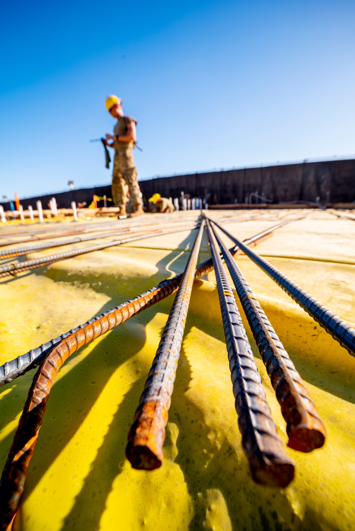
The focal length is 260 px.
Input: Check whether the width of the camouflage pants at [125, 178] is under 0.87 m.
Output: yes
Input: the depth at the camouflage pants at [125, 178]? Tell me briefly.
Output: Maybe 4.01 m.
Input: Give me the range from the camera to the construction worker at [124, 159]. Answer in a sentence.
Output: That's 3.89 m.
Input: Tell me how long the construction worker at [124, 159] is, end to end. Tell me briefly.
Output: 1.80 m.
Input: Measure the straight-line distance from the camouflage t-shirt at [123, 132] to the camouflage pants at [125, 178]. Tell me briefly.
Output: About 0.64 m, straight-line.
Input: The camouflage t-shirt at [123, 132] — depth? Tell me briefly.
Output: Depth: 3.78 m.
